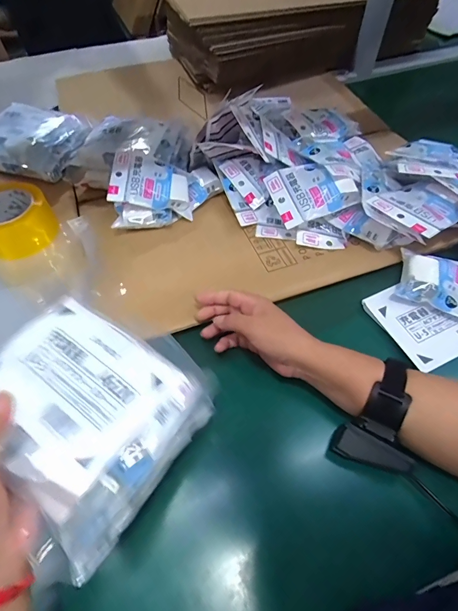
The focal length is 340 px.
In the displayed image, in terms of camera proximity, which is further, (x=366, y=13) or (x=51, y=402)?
(x=366, y=13)

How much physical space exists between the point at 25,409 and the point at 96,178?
0.430m

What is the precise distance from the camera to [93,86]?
78.5cm

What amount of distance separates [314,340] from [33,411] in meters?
0.266

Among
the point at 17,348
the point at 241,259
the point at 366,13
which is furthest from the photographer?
the point at 366,13

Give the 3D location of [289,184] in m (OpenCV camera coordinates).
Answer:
(0.088, -0.177, 0.502)

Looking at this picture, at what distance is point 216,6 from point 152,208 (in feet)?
2.397

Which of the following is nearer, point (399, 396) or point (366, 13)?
point (399, 396)

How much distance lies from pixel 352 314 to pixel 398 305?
0.072 metres

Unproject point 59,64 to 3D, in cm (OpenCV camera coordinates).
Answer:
(-49.7, -70.6, 99.0)

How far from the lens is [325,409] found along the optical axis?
39.8cm

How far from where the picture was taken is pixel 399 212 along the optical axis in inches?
17.66

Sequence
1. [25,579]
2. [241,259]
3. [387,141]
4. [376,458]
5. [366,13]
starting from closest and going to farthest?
[25,579] < [376,458] < [241,259] < [387,141] < [366,13]

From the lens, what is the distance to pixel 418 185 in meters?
0.477

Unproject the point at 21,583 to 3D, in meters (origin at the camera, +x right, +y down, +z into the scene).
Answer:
(-0.139, 0.187, 0.234)

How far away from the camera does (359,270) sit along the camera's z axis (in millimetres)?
495

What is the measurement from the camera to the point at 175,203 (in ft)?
1.765

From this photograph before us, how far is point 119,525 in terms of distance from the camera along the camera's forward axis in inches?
10.70

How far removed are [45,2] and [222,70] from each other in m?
0.733

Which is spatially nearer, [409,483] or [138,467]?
[138,467]

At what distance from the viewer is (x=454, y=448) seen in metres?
0.315

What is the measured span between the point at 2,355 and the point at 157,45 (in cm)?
107.5

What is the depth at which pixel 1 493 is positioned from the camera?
0.251 metres
